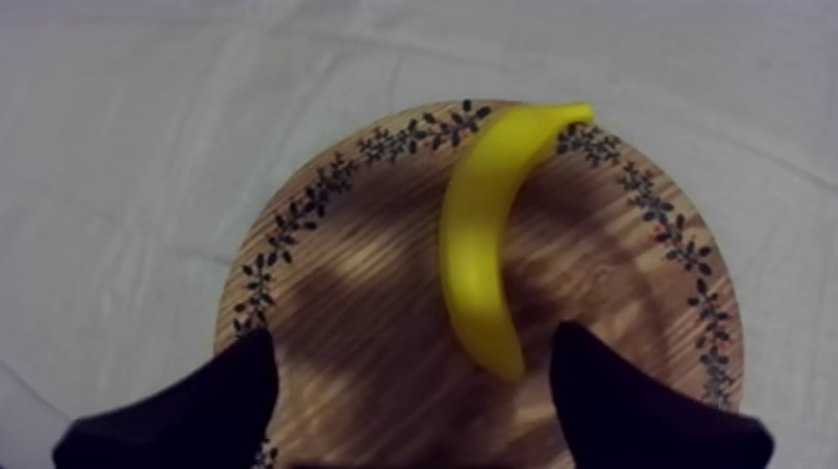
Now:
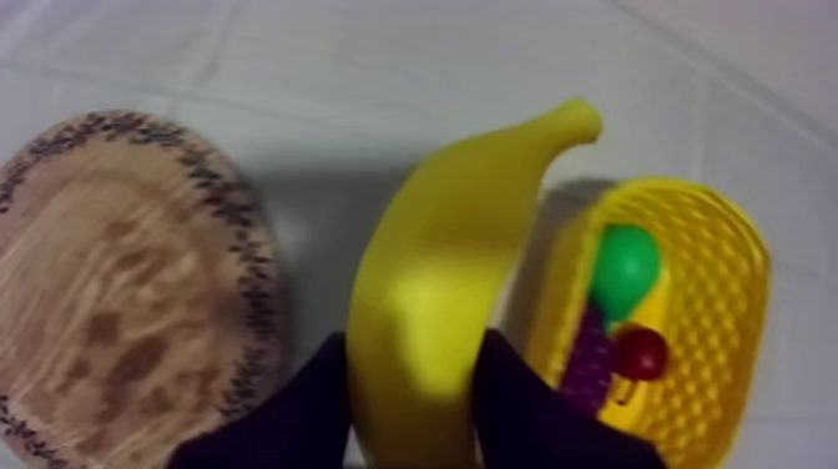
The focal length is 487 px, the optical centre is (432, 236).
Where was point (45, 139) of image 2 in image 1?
[390, 130]
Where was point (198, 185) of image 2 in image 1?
[644, 215]
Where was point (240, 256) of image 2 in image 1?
[698, 311]
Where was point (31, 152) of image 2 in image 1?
[365, 147]
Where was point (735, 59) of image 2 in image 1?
out of view
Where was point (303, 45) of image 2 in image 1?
[727, 56]
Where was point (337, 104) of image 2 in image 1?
[772, 132]
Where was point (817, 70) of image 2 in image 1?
out of view
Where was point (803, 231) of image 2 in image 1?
out of view
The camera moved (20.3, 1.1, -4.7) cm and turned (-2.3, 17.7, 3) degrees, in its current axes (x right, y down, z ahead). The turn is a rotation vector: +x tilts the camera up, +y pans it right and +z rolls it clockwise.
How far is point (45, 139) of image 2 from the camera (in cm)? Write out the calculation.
Same point in image 1: (390, 130)
Lens distortion: too large to triangulate
Depth by eye ~ 29.1 cm
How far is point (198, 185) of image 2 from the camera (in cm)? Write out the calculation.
Same point in image 1: (644, 215)
Lens distortion: too large to triangulate
Depth by eye ~ 31.7 cm
